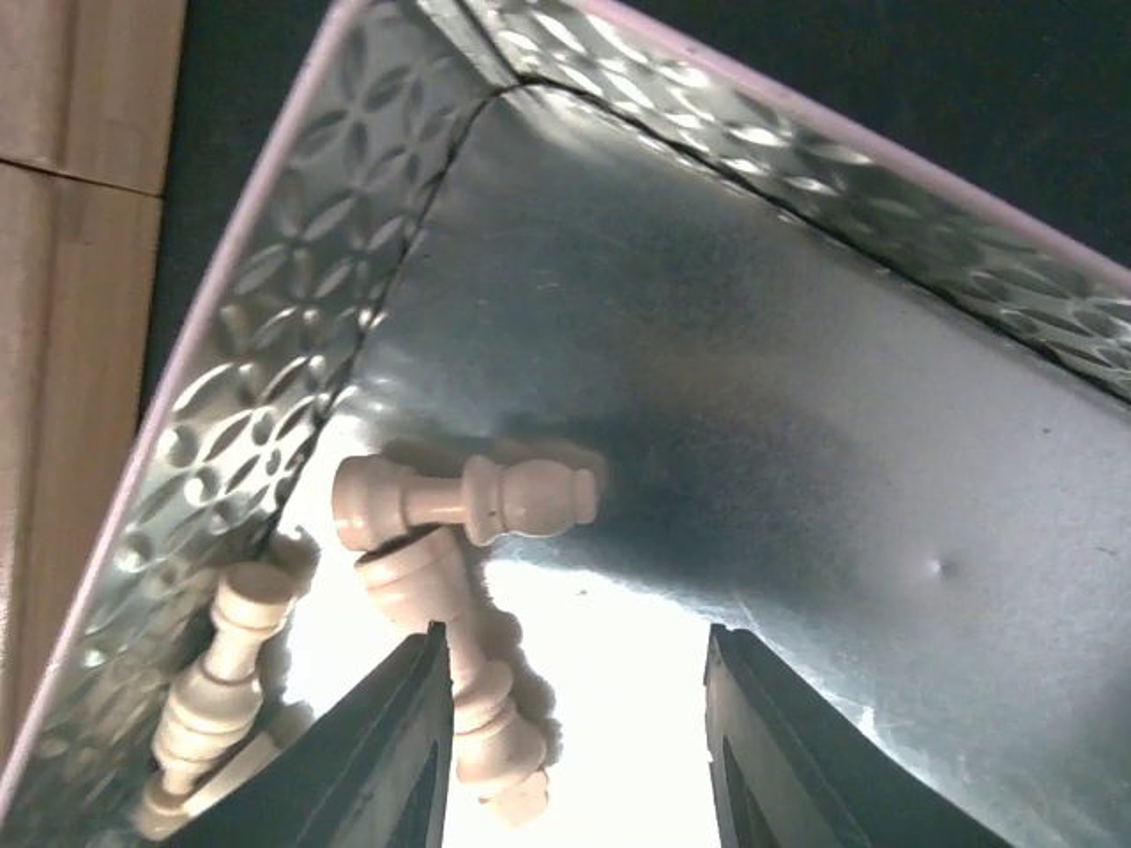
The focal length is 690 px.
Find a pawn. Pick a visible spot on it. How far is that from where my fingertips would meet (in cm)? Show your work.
Where the fingertips would meet: at (578, 666), depth: about 9.6 cm
Pawn: at (536, 499), depth: about 11.1 cm
Ahead = object depth - fingertip depth = 11.1 - 9.6 = 1.5 cm
Right of the fingertips: about -0.6 cm
Down from the fingertips: about -2.2 cm
Total distance = sqrt(ahead^2 + right^2 + down^2) = sqrt(1.5^2 + (-0.6)^2 + (-2.2)^2) = 2.7 cm
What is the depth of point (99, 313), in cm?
12.1
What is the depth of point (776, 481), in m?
0.115
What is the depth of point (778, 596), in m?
0.118
